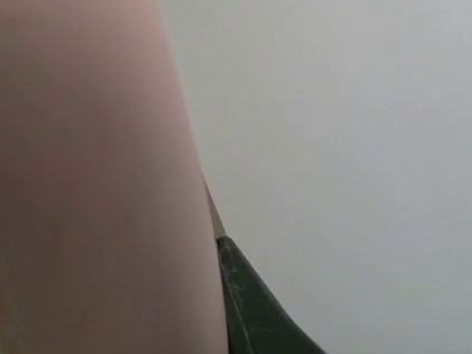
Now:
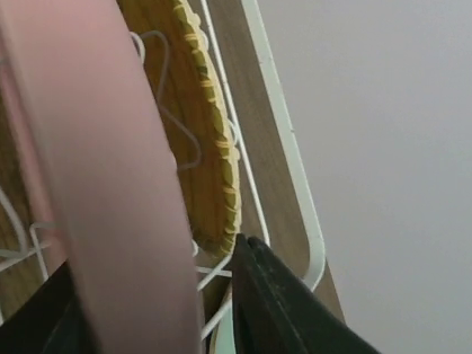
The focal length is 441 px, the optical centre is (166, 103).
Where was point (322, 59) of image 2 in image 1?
[210, 66]
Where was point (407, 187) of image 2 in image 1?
[292, 177]
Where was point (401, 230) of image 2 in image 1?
[292, 216]
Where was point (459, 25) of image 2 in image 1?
[318, 30]
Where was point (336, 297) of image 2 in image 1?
hidden
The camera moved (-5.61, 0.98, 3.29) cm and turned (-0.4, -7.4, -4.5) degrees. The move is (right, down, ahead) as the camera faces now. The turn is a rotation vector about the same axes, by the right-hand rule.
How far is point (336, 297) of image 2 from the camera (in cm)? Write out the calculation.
Same point in image 1: hidden, so can't triangulate
Estimated depth: about 59.4 cm
